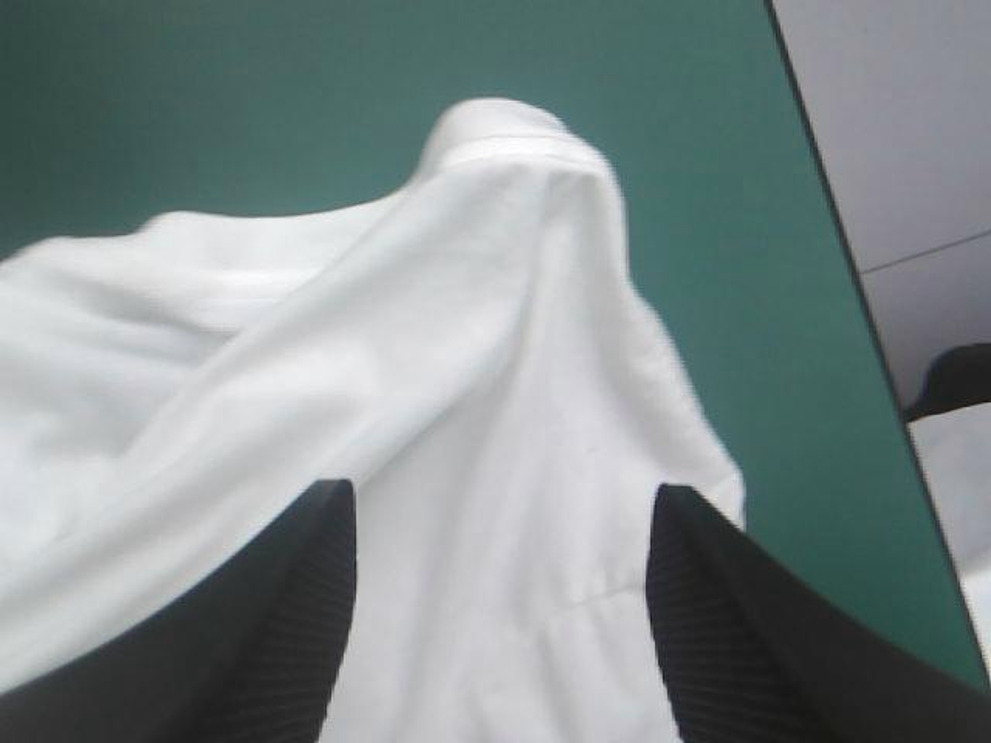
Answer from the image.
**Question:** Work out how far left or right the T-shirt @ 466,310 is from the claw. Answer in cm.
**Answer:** 1.0 left

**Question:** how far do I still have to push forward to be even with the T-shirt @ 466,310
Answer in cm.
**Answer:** 11.4

